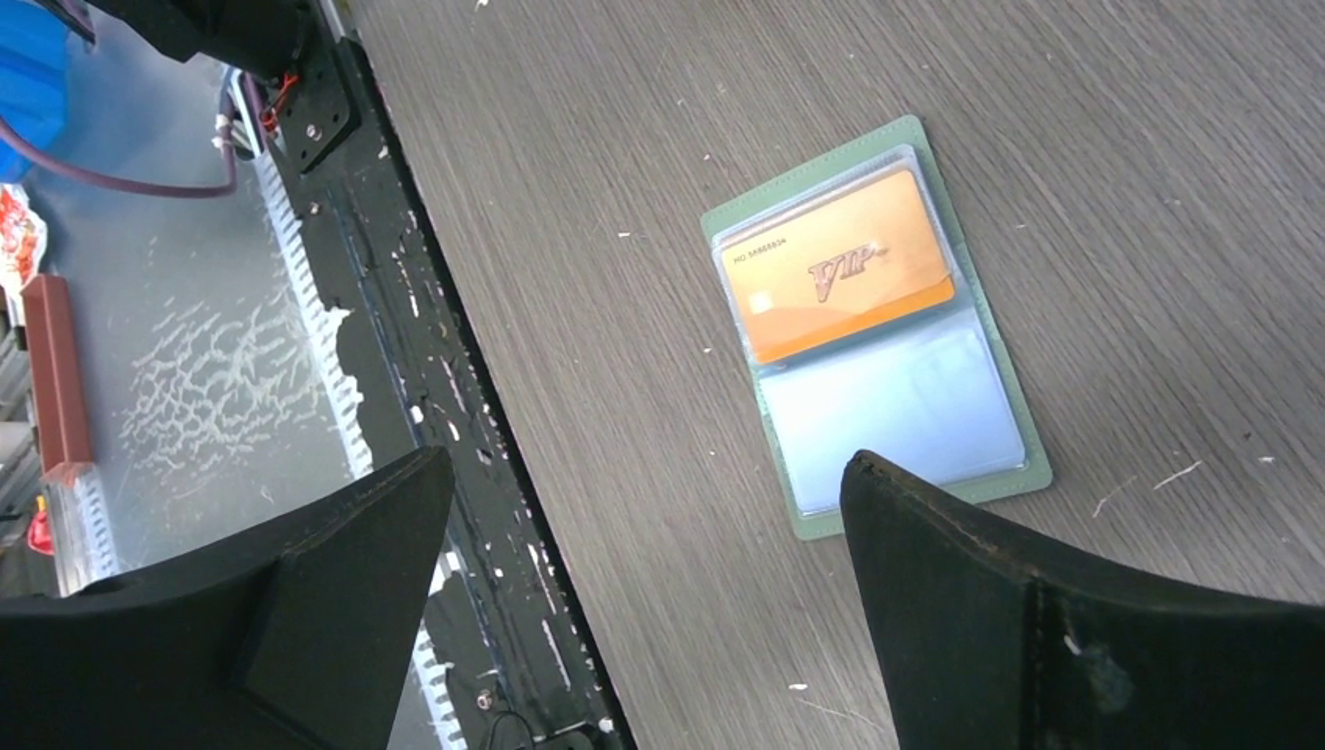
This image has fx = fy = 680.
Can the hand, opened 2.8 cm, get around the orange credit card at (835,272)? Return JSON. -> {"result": false}
